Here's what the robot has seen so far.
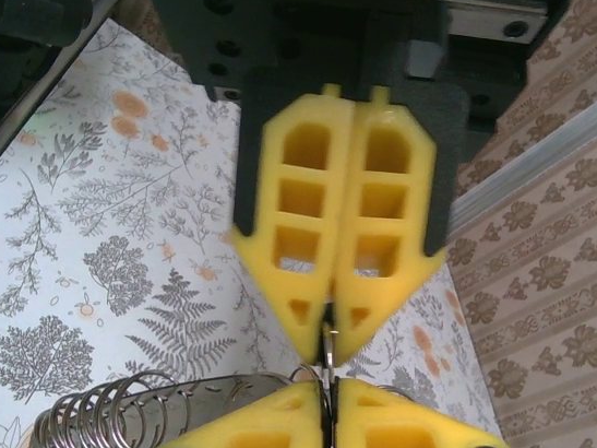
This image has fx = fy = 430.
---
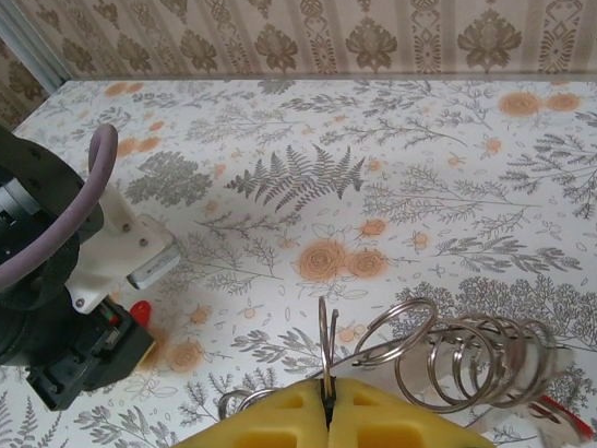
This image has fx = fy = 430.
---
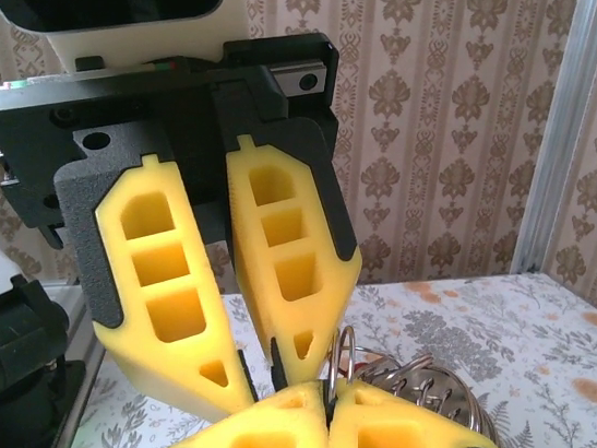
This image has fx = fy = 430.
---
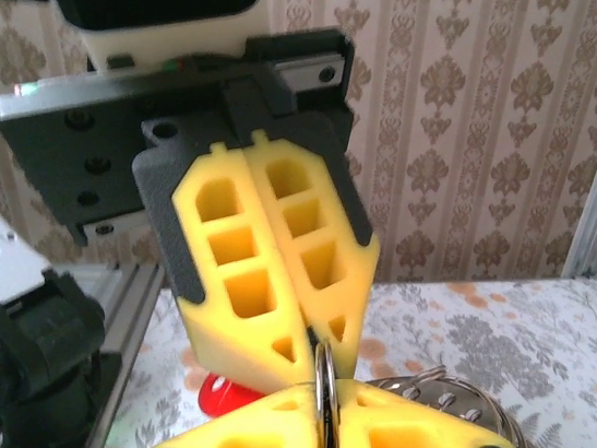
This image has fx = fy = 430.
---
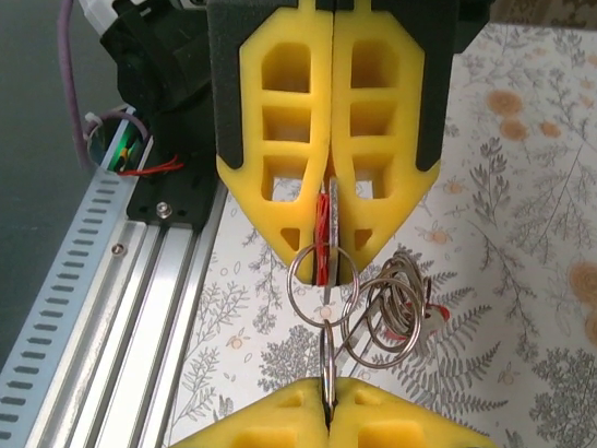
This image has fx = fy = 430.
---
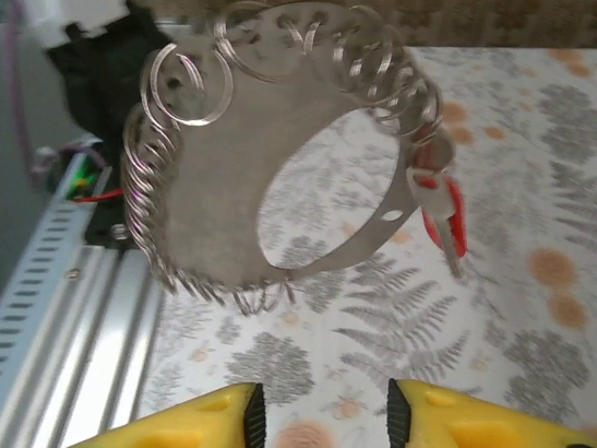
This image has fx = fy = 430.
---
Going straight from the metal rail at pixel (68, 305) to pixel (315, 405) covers 21.2 cm.
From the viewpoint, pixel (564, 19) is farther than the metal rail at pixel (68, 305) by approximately 26.6 cm.
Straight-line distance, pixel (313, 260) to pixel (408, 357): 11.0 cm.
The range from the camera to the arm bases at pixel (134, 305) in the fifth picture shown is 34.5 cm.
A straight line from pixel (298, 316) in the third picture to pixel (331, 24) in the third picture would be 60.1 cm long.
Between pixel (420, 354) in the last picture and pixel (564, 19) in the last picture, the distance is 58.4 cm.
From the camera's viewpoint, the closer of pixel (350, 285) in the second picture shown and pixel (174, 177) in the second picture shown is pixel (350, 285) in the second picture shown.
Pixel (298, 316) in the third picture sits 9.8 cm from the camera.
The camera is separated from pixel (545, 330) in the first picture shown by 67.0 cm.
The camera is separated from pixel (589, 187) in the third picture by 68.7 cm.
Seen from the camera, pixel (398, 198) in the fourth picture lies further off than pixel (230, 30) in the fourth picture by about 55.3 cm.
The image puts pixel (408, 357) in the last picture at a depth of 30.4 cm.
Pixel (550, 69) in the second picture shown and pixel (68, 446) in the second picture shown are 60.5 cm apart.
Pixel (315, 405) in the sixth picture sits 28.6 cm from the camera.
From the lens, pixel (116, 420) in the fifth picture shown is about 29.9 cm away.
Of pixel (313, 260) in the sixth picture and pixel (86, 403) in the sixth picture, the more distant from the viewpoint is pixel (313, 260) in the sixth picture.
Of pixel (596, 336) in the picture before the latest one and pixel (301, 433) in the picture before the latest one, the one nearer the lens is pixel (301, 433) in the picture before the latest one.
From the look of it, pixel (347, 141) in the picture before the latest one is 9.9 cm from the camera.
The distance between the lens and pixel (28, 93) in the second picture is 83.2 cm.
